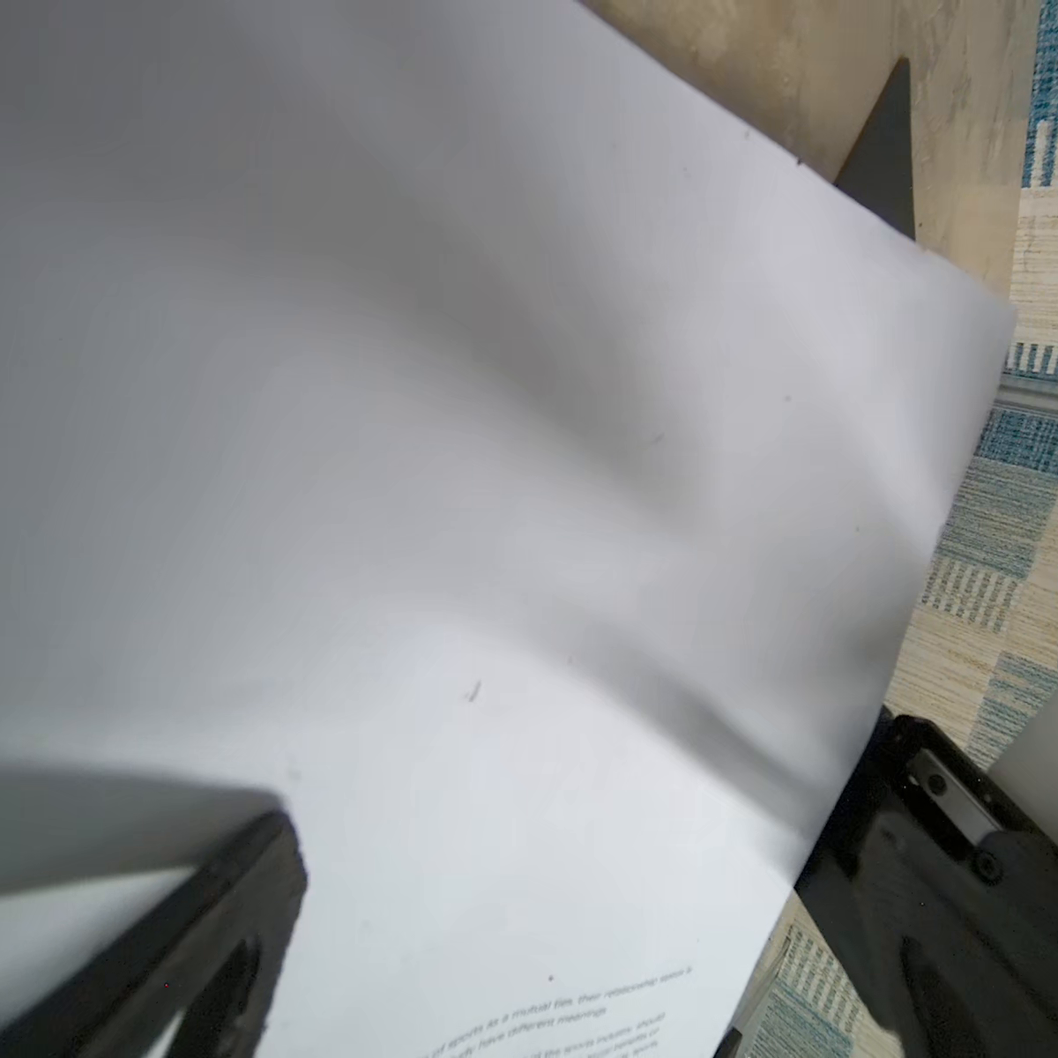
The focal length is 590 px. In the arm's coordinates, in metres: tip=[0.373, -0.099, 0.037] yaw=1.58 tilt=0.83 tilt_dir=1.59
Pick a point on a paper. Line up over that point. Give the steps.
Paper: at (439, 420)
Spot straight below the gripper: (480, 764)
Gap right in the image ≈ 0.002 m
Gap up in the image ≈ 0.060 m
Image right, in the arm's axes = (cos(yaw), sin(yaw)) = (cos(1.58), sin(1.58)) = (-0.009, 1.000)
Image up, in the arm's axes = (-sin(yaw), cos(yaw)) = (-1.000, -0.009)
Move = gap right · image right + gap up · image up = 0.002 · (-0.009, 1.000) + 0.060 · (-1.000, -0.009) = (-0.060, 0.001) m
Goal = tip + move = (0.373, -0.099) + (-0.060, 0.001) = (0.313, -0.098) m
Distance to move = √((-0.060)² + 0.001²) = 0.060 m
Lined up before moving (within 0.02 m)? 0.060 ≥ 0.02, so no
